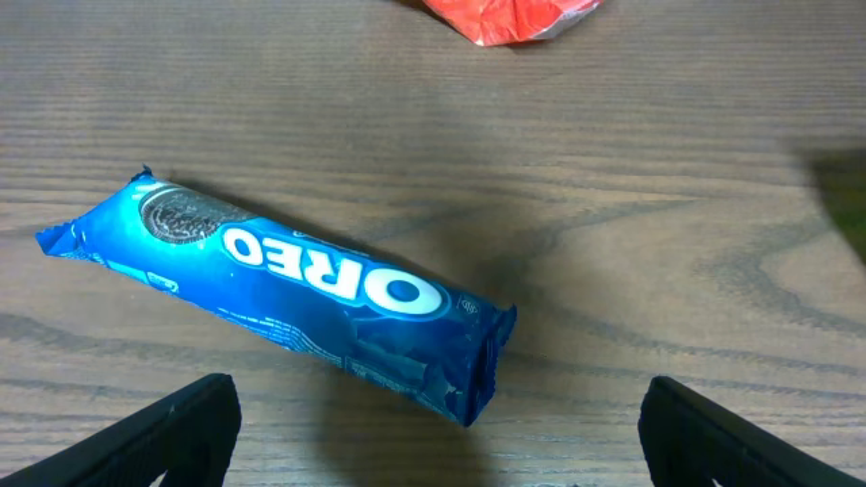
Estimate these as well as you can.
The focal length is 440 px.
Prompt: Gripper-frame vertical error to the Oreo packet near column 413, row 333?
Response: 26 millimeters down

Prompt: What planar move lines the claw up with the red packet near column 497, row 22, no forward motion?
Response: 34 millimeters to the right, 76 millimeters up

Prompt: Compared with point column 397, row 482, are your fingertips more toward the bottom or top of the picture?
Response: top

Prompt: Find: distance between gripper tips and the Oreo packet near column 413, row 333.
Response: 63 millimeters

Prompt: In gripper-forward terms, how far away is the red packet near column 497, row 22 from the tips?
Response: 196 millimeters

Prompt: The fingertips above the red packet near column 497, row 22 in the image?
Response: no

